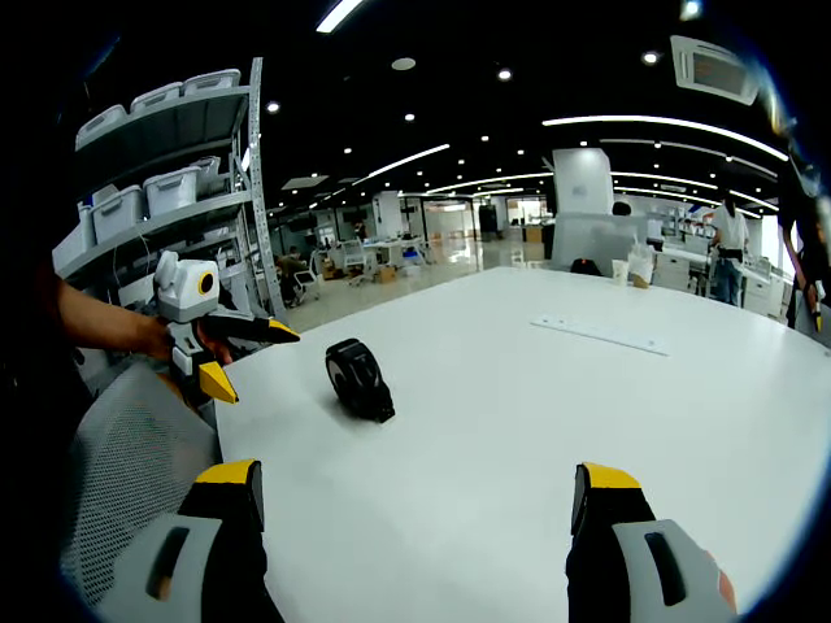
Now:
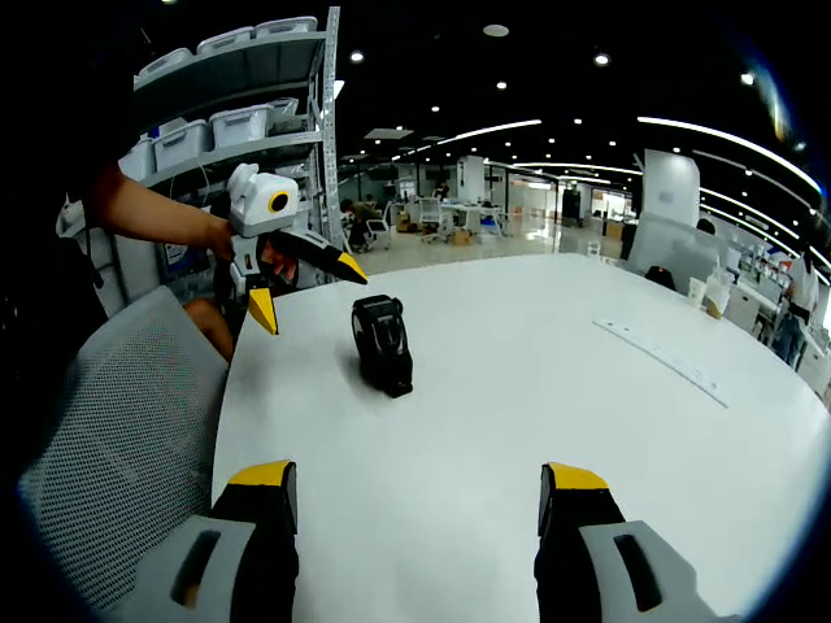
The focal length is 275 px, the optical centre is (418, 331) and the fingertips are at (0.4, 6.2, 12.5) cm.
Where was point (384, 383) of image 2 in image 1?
[370, 412]
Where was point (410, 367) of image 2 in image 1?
[389, 395]
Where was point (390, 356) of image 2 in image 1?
[370, 388]
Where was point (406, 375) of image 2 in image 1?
[387, 401]
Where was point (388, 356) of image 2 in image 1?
[369, 388]
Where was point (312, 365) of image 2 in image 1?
[296, 412]
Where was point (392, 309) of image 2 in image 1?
[363, 349]
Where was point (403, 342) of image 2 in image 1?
[378, 374]
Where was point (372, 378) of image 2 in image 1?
[358, 411]
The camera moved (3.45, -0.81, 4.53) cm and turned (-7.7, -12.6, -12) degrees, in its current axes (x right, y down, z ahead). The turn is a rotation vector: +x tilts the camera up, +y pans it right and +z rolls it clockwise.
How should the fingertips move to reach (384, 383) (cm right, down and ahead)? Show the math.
Same point in image 1: (370, 412)
Lens distortion: too large to triangulate
Estimated depth ≈ 28.5 cm
Right of the camera = (x - centre x) * depth / focal length = (384 - 418) * 28.5 / 275 = -3.5 cm
Down from the camera = (y - centre y) * depth / focal length = (383 - 331) * 28.5 / 275 = 5.4 cm
From the fingertips = (right, down, depth) - fingertips = (-3.5, 5.4, 28.5) - (0.4, 6.2, 12.5) = (-3.9, -0.8, 16.0) cm
Between the fingers? no
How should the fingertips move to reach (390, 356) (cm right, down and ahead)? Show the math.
Same point in image 1: (370, 388)
Lens distortion: small
Without the rotation = (370, 388) rotated by (7.7, 12.6, 12) degrees = (424, 345)
Shift in x = 424 - 390 = 34 px
Pixels from centre = 424 - 418 = 6 px
Depth = (focal length * move right - pixels from centre * move ahead) / shift = (275 * 3.45 - 6 * 4.53) / 34 = (948.75 - 27.18) / 34 = 921.57 / 34 = 27.1 cm
Right of the camera = (x - centre x) * depth / focal length = (390 - 418) * 27.1 / 275 = -2.8 cm
Down from the camera = (y - centre y) * depth / focal length = (356 - 331) * 27.1 / 275 = 2.5 cm
From the fingertips = (right, down, depth) - fingertips = (-2.8, 2.5, 27.1) - (0.4, 6.2, 12.5) = (-3.2, -3.7, 14.6) cm
Between the fingers? no
